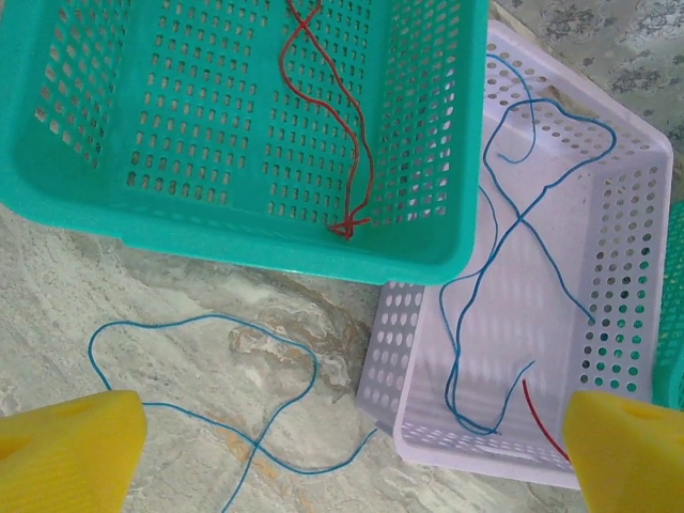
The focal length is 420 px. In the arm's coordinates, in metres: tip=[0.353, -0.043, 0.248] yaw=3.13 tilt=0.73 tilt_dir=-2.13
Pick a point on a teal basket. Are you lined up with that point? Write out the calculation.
Teal basket: at (155, 133)
Spot straight below the gripper: (218, 351)
Offset right in the picture ≈ -0.052 m
Offset up in the picture ≈ 0.154 m
Picture right, in the arm's axes = (cos(yaw), sin(yaw)) = (cos(3.13), sin(3.13)) = (-1.000, 0.012)
Picture up, in the arm's axes = (-sin(yaw), cos(yaw)) = (-0.012, -1.000)
Move = offset right × picture right + offset up × picture up = -0.052 × (-1.000, 0.012) + 0.154 × (-0.012, -1.000) = (0.050, -0.155) m
Target = tip + move = (0.353, -0.043) + (0.050, -0.155) = (0.403, -0.198) m
Length of the move = √(0.050² + (-0.155)²) = 0.163 m
Lined up (within 0.02 m)? 0.163 ≥ 0.02, so no
